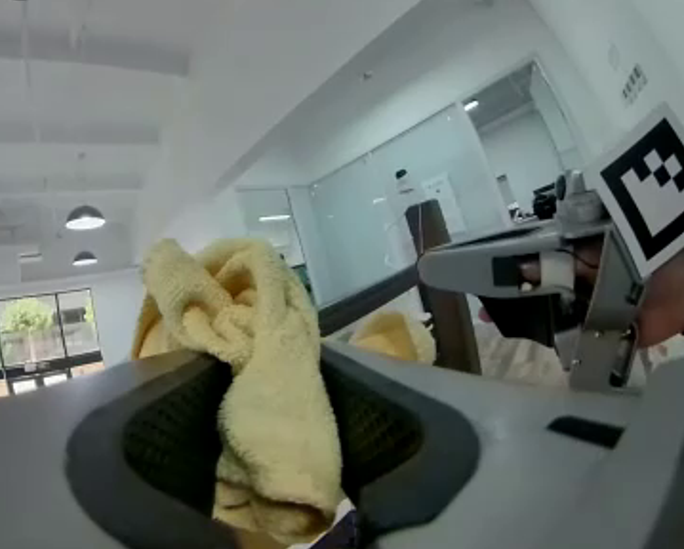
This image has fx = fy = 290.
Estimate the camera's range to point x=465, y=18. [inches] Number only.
93.3
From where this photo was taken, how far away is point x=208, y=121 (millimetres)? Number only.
2433
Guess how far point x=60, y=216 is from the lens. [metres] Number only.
3.621
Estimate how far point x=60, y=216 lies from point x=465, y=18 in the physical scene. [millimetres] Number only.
7031
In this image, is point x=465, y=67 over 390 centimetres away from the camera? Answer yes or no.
No.
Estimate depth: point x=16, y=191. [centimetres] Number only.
248.4
